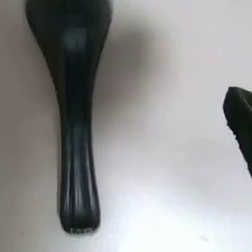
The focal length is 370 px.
Question: Estimate depth: the black spoon @ [73, 129]. Measure in centimeters.
Answer: 20.6

Question: In the actual world, the black spoon @ [73, 129] is how far from pixel [83, 234], in centimeters?
Answer: 7.1

Question: Checking: how far is pixel [83, 234] from my camera right now, in centimeters?
Answer: 23.1

Question: From the camera, how far is pixel [49, 114], in centimeters?
Answer: 21.8

Question: what is distance of pixel [55, 149] to the camera
Measure in centimeters.
Answer: 22.2

Question: What depth does the camera see pixel [244, 186] at, in centimeters?
Answer: 23.6

Question: How far is it from pixel [244, 186] over to pixel [32, 204], in centimeters?
Answer: 12.8

